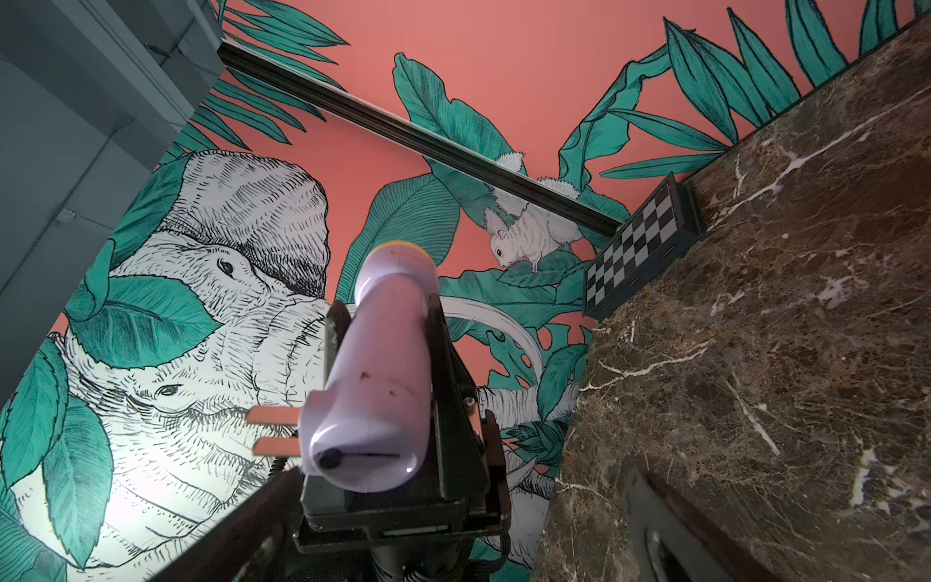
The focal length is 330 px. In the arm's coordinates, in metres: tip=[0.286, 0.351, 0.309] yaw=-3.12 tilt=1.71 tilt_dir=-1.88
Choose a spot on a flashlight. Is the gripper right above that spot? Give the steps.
Flashlight: at (382, 363)
Going straight down, the gripper lands at: (463, 485)
Gap right in the picture ≈ 0.016 m (measured in the arm's xy plane; from this camera angle, the point appears left of the landing spot)
Gap up in the picture ≈ 0.016 m
Picture right, in the arm's axes = (cos(yaw), sin(yaw)) = (cos(-3.12), sin(-3.12)) = (-1.000, -0.022)
Picture up, in the arm's axes = (-sin(yaw), cos(yaw)) = (0.022, -1.000)
Move = gap right × picture right + gap up × picture up = 0.016 × (-1.000, -0.022) + 0.016 × (0.022, -1.000) = (-0.016, -0.016) m
New position = tip + move = (0.286, 0.351) + (-0.016, -0.016) = (0.270, 0.335) m
Length of the move = √((-0.016)² + (-0.016)²) = 0.023 m
Lined up (within 0.02 m)? 0.023 ≥ 0.02, so no
